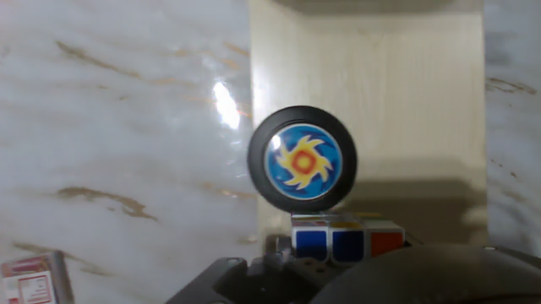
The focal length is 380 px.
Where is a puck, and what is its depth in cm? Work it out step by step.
Location: (301, 150)
Endpoints: (248, 158), (356, 158)
Size in pixels = 356 - 248 = 108 px
Actual size ≈ 7.2 cm
Distance = focal length * actual size / size in pixels = 380 * 7.2 / 108 = 25.3 cm
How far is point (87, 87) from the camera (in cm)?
40.6
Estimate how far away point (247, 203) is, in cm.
41.2
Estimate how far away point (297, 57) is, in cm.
27.5
